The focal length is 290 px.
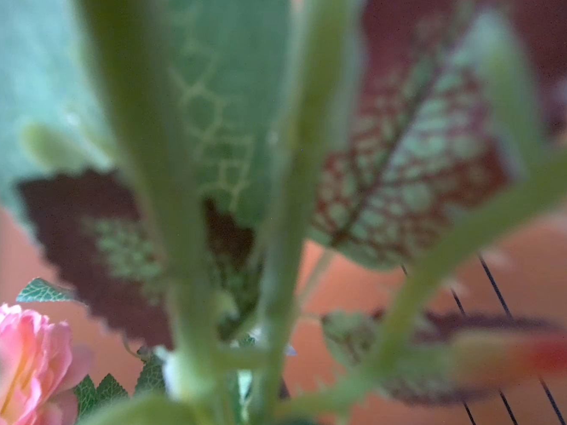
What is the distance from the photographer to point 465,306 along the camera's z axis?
0.320m

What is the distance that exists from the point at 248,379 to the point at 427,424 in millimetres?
385

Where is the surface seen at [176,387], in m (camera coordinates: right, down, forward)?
(-0.030, 0.044, 0.077)

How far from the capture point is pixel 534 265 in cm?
27.7

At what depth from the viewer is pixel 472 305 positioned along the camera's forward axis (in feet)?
1.037

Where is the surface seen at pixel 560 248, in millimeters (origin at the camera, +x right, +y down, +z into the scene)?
(214, 25, 264)

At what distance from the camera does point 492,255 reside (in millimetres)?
294

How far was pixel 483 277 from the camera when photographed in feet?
0.996

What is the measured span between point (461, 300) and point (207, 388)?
31.2cm

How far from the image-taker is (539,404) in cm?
30.2

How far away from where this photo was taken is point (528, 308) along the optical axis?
288mm

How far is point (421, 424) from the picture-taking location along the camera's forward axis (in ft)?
1.263

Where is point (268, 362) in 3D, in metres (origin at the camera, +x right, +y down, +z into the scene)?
(-0.006, 0.042, 0.089)

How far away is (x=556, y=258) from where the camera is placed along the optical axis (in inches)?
10.50
